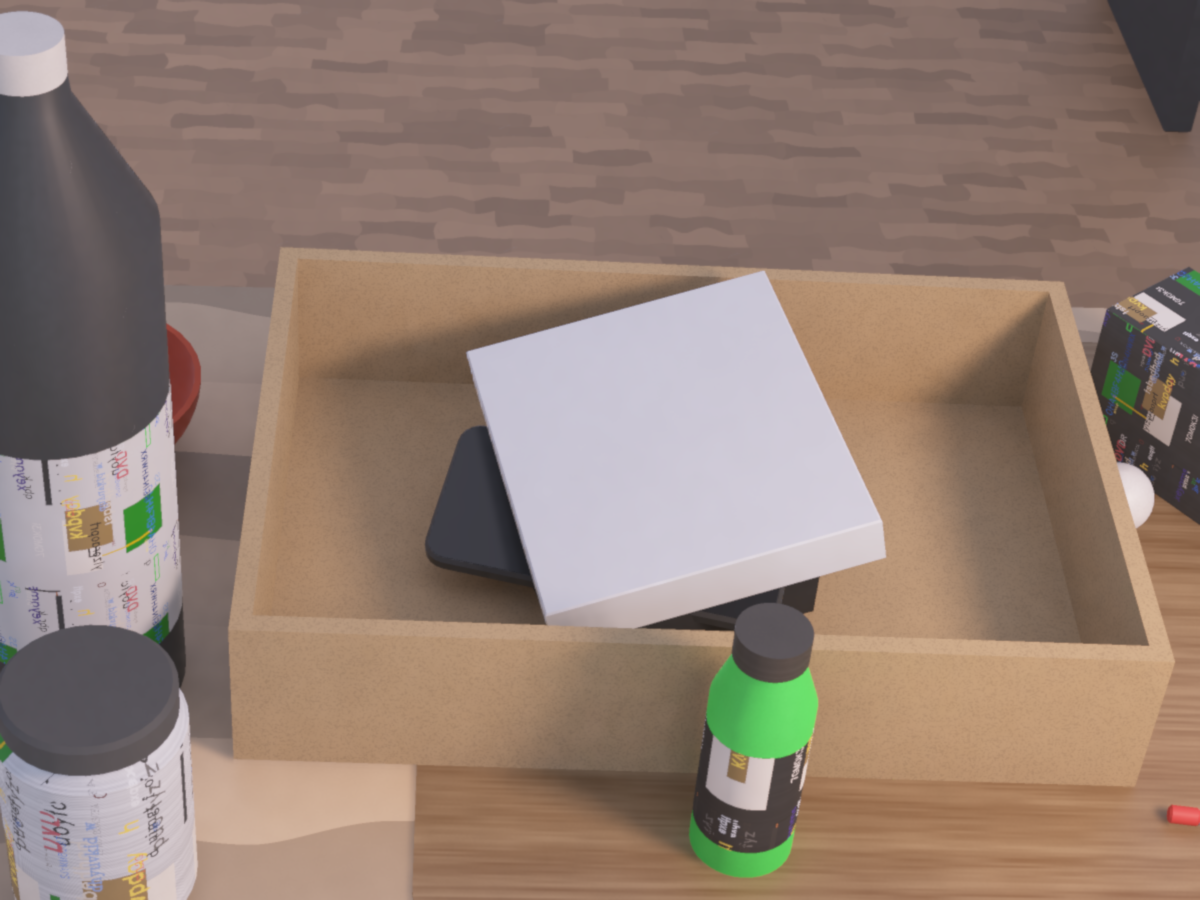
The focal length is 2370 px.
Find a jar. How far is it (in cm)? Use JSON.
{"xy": [96, 769], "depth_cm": 84.1}
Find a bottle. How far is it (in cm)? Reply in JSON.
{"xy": [755, 744], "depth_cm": 90.2}
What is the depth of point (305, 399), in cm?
115.8
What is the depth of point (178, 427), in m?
1.08
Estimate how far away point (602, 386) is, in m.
1.07
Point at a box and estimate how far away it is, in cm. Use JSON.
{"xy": [671, 458], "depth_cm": 102.5}
